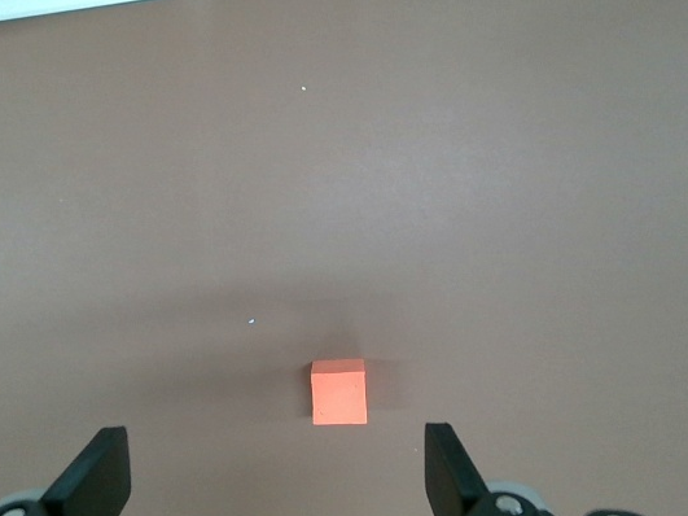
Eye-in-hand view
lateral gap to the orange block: right by 1.8 inches
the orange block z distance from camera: 22.4 inches
